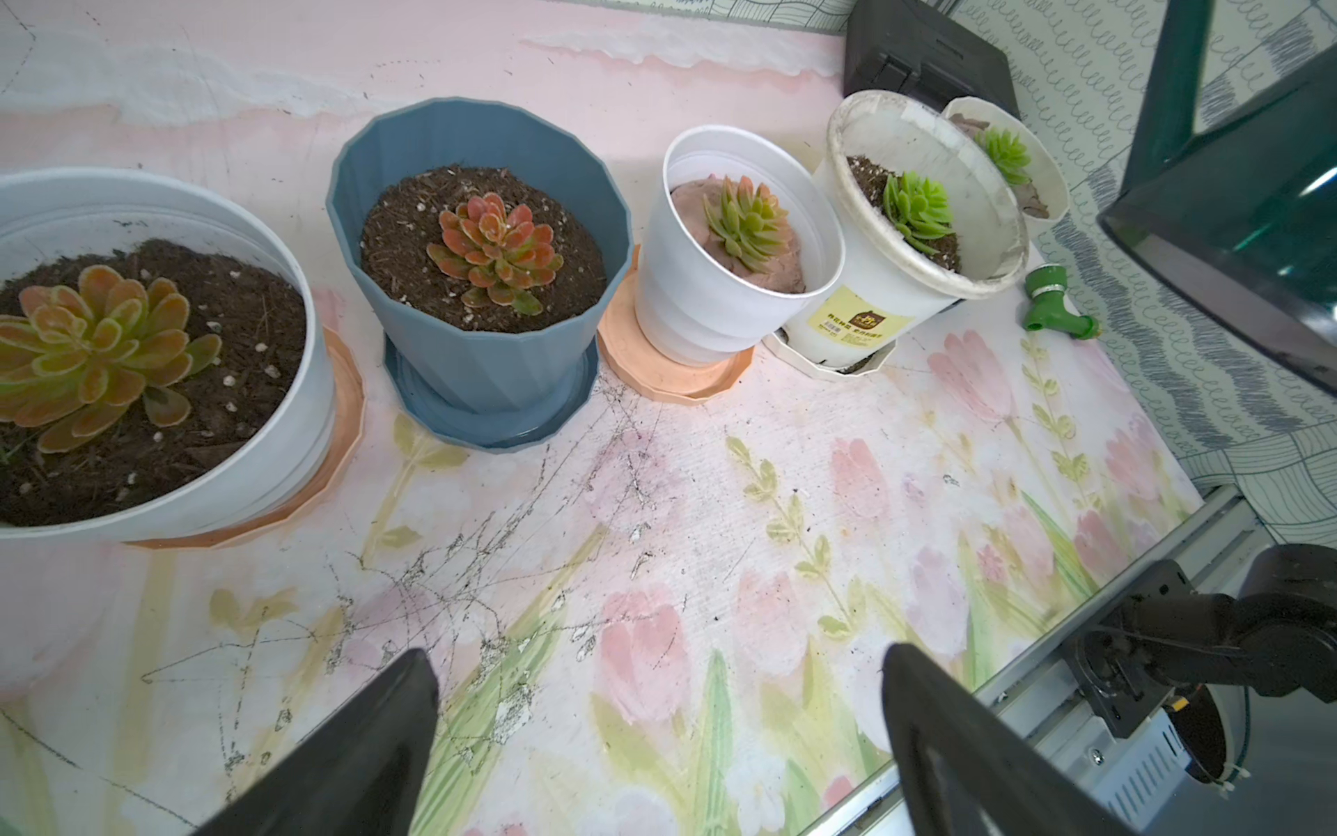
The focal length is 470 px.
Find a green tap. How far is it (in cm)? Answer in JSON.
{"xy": [1046, 280], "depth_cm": 55.4}
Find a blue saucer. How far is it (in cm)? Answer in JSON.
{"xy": [498, 430], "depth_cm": 30.4}
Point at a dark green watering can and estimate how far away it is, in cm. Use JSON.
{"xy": [1214, 207], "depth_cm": 23.0}
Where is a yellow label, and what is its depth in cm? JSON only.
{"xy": [847, 320], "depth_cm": 36.1}
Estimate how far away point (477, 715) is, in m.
0.253
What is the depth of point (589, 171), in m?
0.262
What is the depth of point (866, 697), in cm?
32.6
